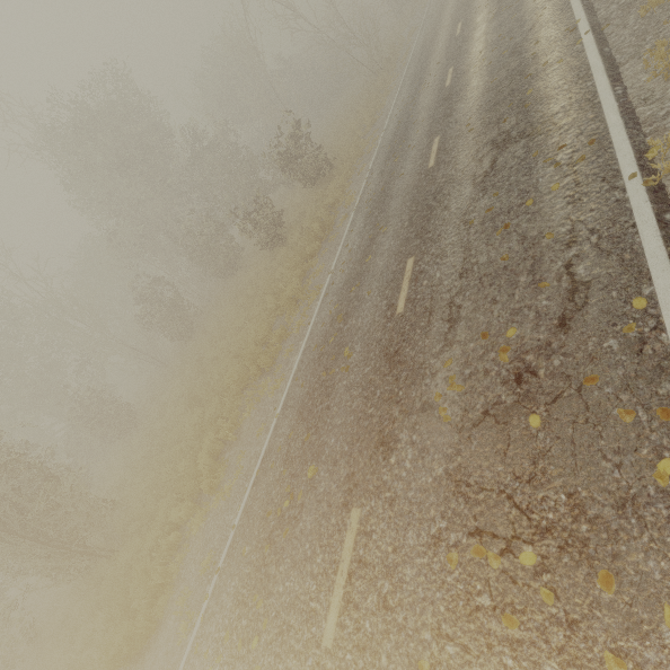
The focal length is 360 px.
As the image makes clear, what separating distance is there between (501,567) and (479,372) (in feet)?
7.12

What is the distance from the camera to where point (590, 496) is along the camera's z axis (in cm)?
304

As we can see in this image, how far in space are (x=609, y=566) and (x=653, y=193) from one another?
419 centimetres

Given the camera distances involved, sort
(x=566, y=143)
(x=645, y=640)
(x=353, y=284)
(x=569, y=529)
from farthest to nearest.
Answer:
1. (x=353, y=284)
2. (x=566, y=143)
3. (x=569, y=529)
4. (x=645, y=640)

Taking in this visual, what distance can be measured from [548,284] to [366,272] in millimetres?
4884

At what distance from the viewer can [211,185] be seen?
987 inches

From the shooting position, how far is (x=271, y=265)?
18.5 meters

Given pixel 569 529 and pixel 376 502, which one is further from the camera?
pixel 376 502

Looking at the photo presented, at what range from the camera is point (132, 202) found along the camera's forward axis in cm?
2376

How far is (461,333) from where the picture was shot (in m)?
5.23

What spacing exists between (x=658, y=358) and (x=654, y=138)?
352 cm

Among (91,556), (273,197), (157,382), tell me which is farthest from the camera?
(273,197)

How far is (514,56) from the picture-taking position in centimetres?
942

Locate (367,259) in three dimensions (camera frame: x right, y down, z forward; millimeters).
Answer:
(825, -1913, 9303)

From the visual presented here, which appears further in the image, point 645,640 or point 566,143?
point 566,143

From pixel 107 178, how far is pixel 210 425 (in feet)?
67.4

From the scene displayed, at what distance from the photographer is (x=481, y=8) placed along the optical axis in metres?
14.5

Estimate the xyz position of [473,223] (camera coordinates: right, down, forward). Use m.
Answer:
(2.51, -2.01, 6.57)

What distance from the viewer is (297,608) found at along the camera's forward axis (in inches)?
184

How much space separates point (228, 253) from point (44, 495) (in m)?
16.3

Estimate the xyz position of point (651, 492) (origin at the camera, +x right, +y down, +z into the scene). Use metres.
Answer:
(2.49, 1.24, 2.78)

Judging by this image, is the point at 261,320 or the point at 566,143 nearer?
the point at 566,143
